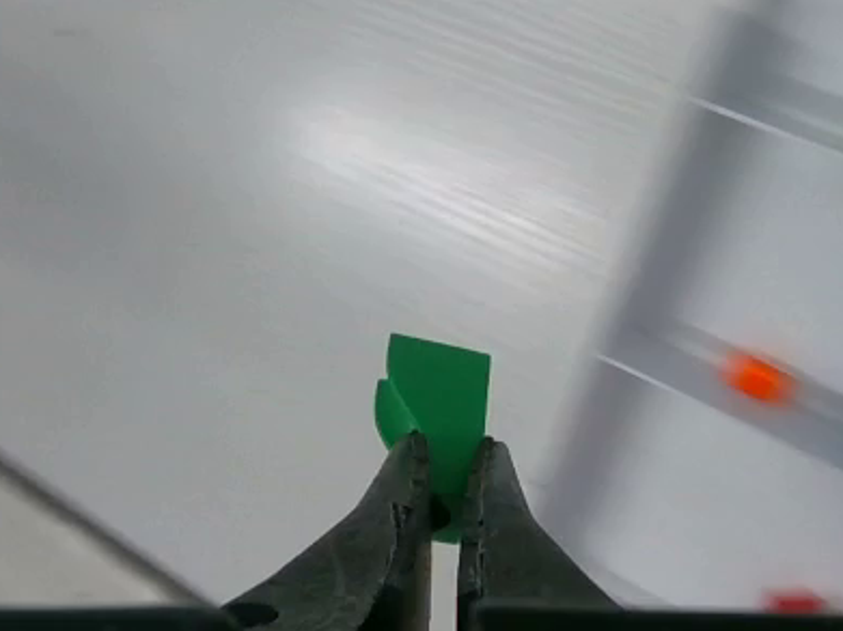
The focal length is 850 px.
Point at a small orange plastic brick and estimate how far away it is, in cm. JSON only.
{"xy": [757, 377], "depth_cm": 26.5}
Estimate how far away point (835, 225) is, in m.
0.249
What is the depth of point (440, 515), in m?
0.104
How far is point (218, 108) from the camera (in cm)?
34.3
